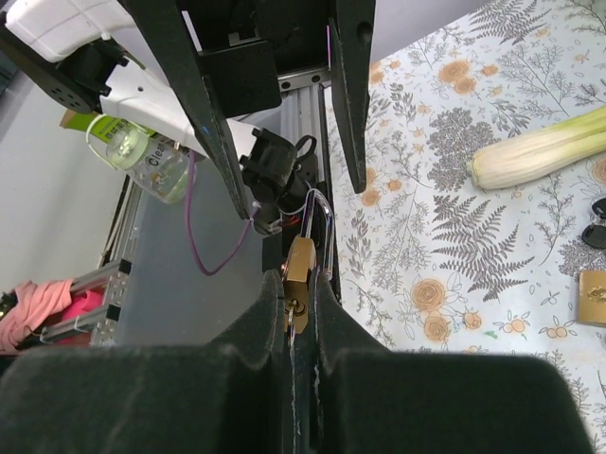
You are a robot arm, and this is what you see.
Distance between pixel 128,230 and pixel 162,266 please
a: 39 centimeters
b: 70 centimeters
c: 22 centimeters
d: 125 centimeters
c
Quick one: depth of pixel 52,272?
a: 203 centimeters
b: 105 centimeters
a
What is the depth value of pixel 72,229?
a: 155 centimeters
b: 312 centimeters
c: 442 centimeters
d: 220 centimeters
d
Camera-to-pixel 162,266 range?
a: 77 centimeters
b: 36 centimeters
a
